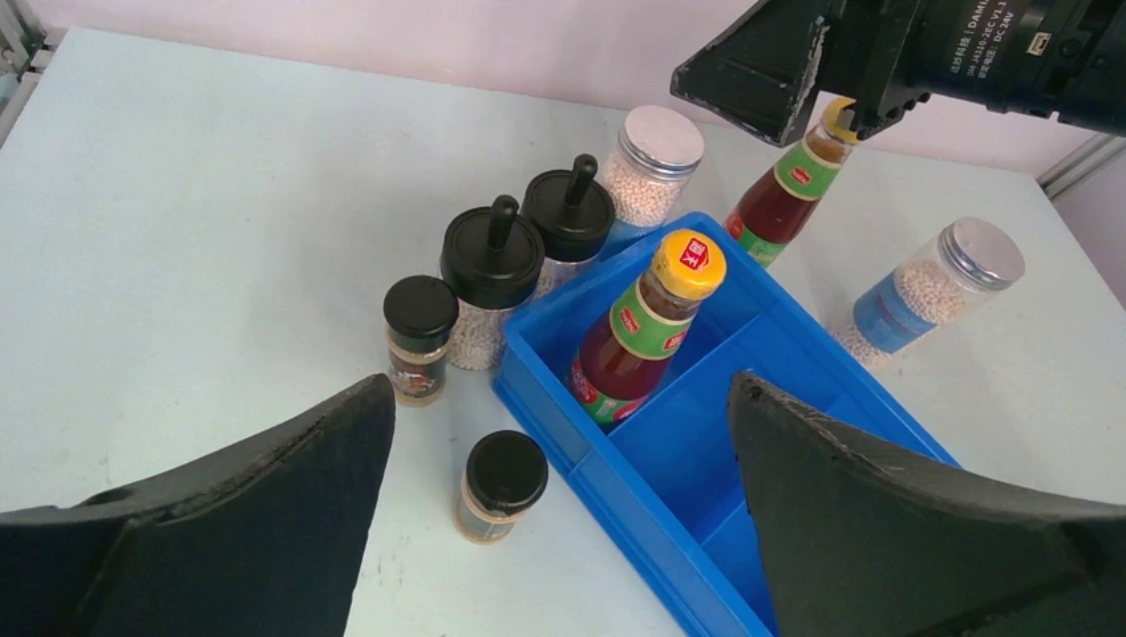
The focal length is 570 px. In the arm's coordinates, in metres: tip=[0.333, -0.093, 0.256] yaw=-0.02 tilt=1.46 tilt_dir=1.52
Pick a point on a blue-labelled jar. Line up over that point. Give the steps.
Blue-labelled jar: at (923, 291)
Going straight down, the gripper lands at: (464, 562)
Offset right in the picture ≈ 0.314 m
Offset up in the picture ≈ 0.183 m
Picture right, in the arm's axes = (cos(yaw), sin(yaw)) = (cos(-0.02), sin(-0.02)) = (1.000, -0.020)
Picture up, in the arm's axes = (-sin(yaw), cos(yaw)) = (0.020, 1.000)
Move = offset right × picture right + offset up × picture up = 0.314 × (1.000, -0.020) + 0.183 × (0.020, 1.000) = (0.318, 0.177) m
Goal = tip + move = (0.333, -0.093) + (0.318, 0.177) = (0.651, 0.084) m
Distance to move = √(0.318² + 0.177²) = 0.364 m
Already lined up (within 0.02 m)? 0.364 ≥ 0.02, so no
